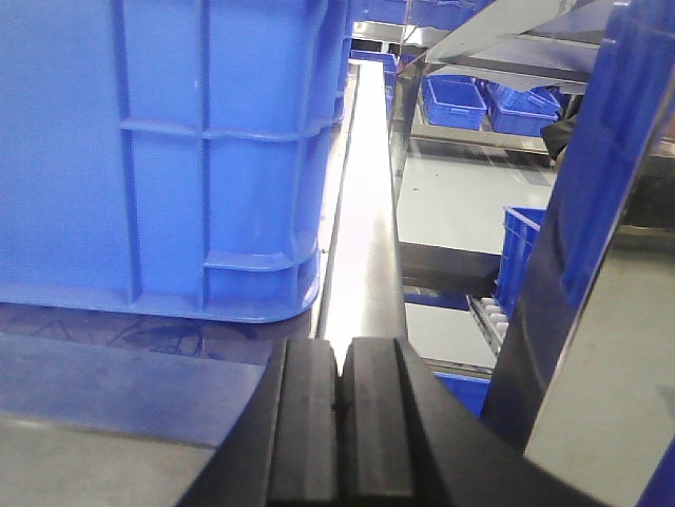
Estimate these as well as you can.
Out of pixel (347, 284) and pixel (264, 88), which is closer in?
Pixel (264, 88) is nearer.
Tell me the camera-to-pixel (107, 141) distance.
20.7 centimetres, roughly.
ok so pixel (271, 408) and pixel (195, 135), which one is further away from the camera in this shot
Pixel (195, 135).
